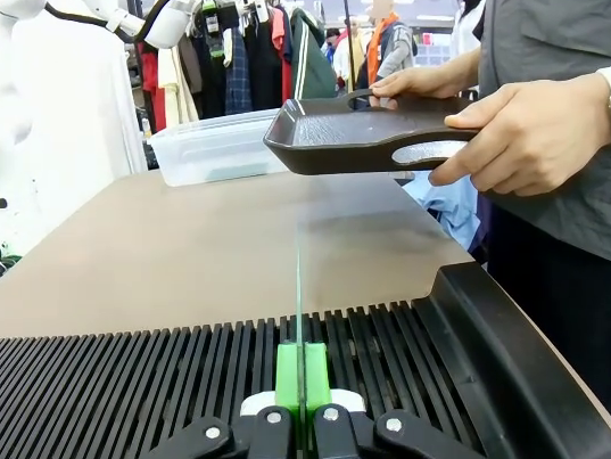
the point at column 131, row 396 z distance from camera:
21.7 cm.
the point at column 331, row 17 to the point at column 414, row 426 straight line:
666.8 cm.
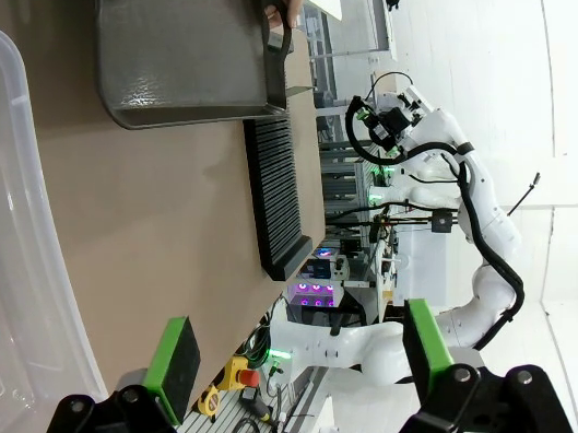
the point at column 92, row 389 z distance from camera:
26.6 cm.
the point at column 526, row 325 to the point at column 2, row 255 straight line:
500.0 cm.
